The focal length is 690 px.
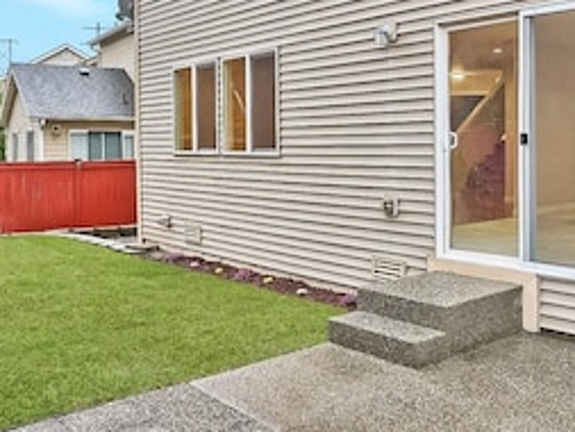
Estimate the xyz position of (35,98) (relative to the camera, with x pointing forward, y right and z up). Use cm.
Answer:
(1943, -664, 321)

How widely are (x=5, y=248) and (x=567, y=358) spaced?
8438 mm

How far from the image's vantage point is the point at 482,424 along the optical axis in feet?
10.9

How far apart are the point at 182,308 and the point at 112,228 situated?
750 centimetres

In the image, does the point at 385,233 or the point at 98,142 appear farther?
the point at 98,142

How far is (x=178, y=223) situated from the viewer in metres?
9.50

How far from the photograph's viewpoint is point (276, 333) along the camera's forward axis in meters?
5.26

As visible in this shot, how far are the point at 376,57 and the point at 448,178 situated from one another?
4.30 feet

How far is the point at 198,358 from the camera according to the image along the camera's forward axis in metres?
4.69

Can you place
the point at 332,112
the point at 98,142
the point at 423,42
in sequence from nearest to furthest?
the point at 423,42, the point at 332,112, the point at 98,142

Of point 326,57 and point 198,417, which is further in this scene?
point 326,57

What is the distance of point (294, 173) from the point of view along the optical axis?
7113 millimetres

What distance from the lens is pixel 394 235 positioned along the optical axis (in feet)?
19.4

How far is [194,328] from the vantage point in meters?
5.49

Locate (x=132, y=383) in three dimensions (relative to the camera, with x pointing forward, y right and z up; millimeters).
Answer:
(4251, -863, -949)

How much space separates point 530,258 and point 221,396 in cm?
236

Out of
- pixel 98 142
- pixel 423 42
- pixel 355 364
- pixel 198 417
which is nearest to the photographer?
pixel 198 417

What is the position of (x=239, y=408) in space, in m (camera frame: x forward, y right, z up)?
(3.72, -0.22, -0.98)

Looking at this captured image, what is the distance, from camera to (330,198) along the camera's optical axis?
6.61 m

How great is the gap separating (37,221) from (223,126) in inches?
220

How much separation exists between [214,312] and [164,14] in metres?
5.00

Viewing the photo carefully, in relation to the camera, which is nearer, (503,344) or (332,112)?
(503,344)

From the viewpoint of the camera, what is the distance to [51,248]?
1040 centimetres
